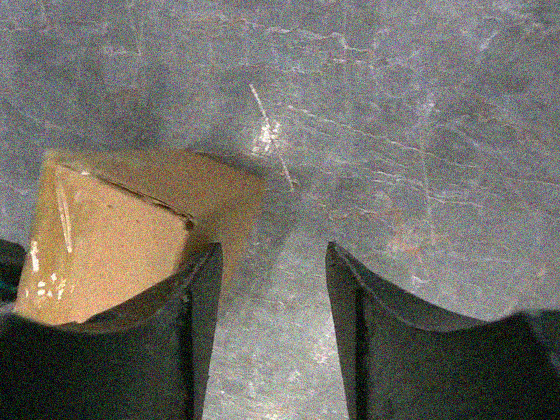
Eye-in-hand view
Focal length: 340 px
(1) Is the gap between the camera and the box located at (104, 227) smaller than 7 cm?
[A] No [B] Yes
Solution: A
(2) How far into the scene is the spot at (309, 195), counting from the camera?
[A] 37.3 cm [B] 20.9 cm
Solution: B
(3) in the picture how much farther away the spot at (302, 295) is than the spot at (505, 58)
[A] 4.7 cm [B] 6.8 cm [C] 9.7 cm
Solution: A
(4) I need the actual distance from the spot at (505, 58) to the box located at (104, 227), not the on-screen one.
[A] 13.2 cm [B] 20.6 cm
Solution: B
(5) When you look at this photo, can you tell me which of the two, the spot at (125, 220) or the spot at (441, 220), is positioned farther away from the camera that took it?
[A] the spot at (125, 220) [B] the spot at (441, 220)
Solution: B
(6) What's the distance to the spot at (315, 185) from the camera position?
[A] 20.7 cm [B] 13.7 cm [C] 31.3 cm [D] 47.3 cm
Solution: A
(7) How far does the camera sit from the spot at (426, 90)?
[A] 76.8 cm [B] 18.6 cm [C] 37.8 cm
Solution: B
